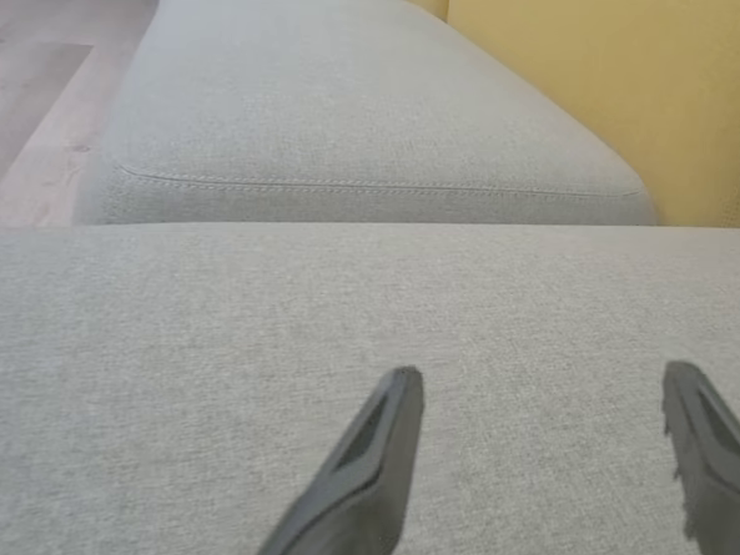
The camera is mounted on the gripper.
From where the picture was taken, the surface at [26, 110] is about 1637 mm away.
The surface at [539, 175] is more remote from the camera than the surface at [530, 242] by 215 mm.
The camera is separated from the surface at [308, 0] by 1140 mm.
